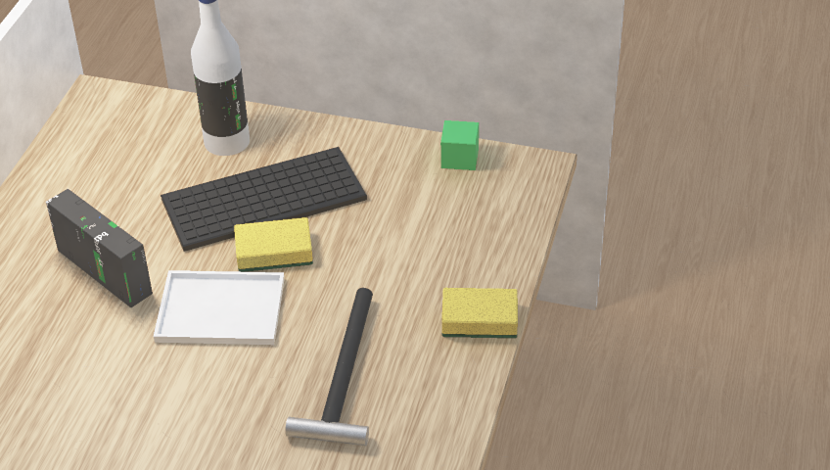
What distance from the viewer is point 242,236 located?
2.324m

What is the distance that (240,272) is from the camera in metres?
2.295

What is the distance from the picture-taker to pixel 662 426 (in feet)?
9.874

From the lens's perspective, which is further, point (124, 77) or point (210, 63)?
point (124, 77)

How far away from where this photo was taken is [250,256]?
2.294m

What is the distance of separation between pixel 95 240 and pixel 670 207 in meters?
1.630

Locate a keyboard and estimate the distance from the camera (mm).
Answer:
(262, 197), 2412 mm

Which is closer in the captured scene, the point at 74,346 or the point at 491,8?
the point at 74,346

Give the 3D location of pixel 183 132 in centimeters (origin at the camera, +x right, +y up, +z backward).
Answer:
(-38.7, 17.1, -256.0)

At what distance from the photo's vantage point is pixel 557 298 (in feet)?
10.658

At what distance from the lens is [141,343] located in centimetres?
221.2

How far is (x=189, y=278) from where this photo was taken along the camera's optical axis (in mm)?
2302

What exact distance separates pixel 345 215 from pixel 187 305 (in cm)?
29.8

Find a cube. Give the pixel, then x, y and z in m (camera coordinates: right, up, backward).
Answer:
(459,145), at (0.071, 0.143, -2.442)

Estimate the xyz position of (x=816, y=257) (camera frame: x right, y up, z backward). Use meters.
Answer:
(0.878, -0.048, -3.348)

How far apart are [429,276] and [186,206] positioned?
16.02 inches

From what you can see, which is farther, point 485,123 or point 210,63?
point 485,123

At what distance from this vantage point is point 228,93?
2431mm

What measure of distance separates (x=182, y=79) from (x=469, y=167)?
0.879 meters
